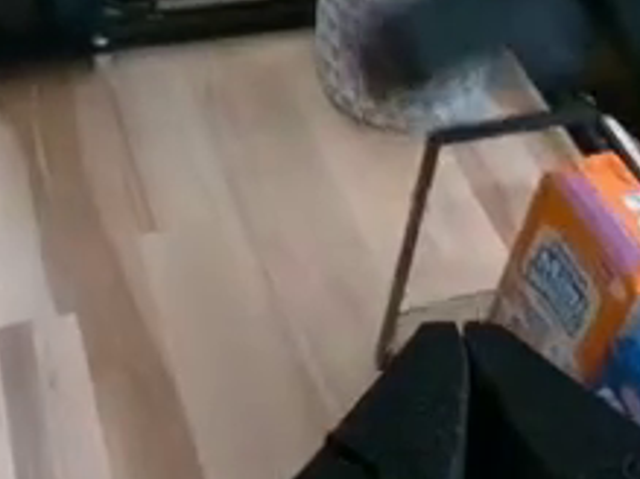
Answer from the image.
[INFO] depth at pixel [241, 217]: 615 mm
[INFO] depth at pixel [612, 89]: 185 mm
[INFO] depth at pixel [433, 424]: 77 mm
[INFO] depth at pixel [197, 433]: 514 mm
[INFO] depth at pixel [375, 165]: 658 mm
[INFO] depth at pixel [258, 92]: 695 mm
